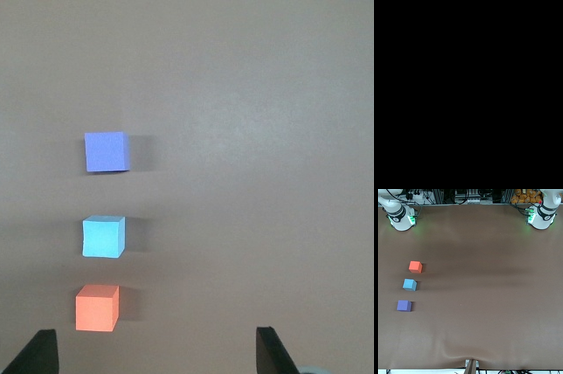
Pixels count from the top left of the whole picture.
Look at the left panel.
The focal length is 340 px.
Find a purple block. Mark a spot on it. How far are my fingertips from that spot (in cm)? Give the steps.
Where the fingertips would meet: at (157, 334), depth ≈ 16.4 cm
Purple block: at (107, 151), depth ≈ 52.4 cm
Ahead = object depth − fingertip depth = 52.4 − 16.4 = 36.0 cm
Right of the fingertips ≈ -10.2 cm
Down from the fingertips ≈ -15.2 cm
Straight-line distance = √(ahead² + right² + down²) = √(36.0² + (-10.2)² + (-15.2)²) = 40.4 cm
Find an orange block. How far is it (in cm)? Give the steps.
Pixel: (97, 308)
Edge pixels: (97, 285), (97, 331)
Span in the image = 331 − 285 = 46 px
Physical span ≈ 7.9 cm
Distance = focal length × physical span / span in the image = 340 × 7.9 / 46 = 58.4 cm
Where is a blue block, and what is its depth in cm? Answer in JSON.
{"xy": [104, 237], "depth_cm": 53.4}
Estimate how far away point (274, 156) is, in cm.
57.9
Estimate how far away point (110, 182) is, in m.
0.589
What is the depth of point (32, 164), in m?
0.585
